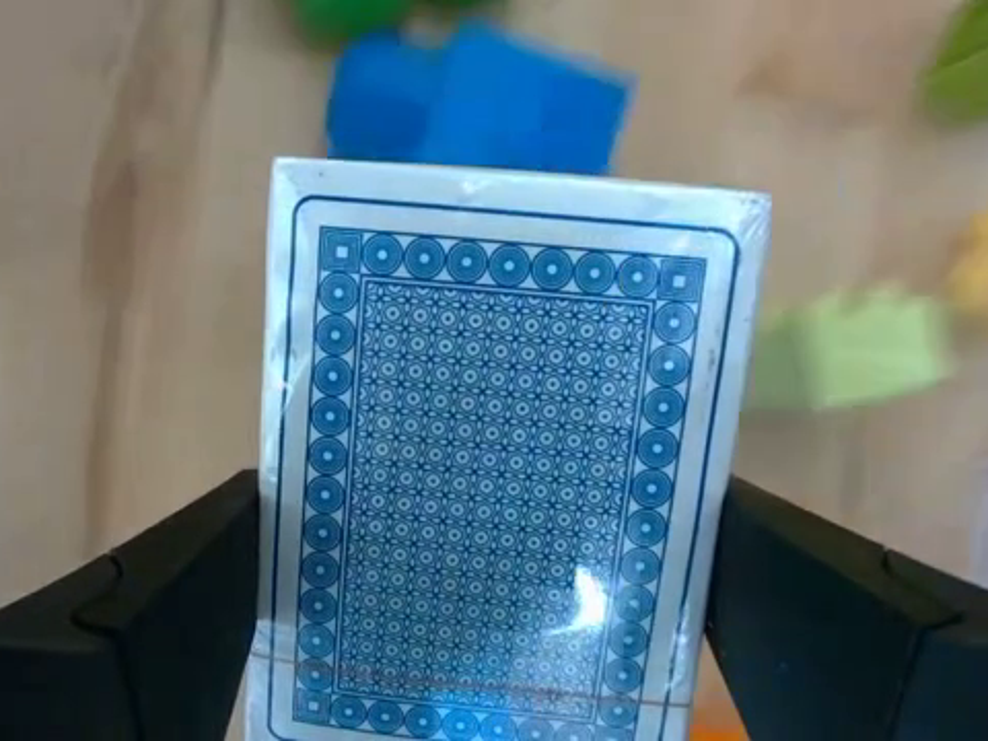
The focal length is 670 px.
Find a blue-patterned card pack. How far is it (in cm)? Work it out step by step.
Position in the image: (503, 484)
Edge pixels: (261, 448), (727, 474)
Size in pixels = sqrt((727 - 261)**2 + (474 - 448)**2) = 467 px
Actual size ~ 6.2 cm
Distance from the camera = focal length * actual size / size in pixels = 670 * 6.2 / 467 = 8.9 cm
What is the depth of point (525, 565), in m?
0.090
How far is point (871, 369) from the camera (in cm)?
14.3
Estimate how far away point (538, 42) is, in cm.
16.6
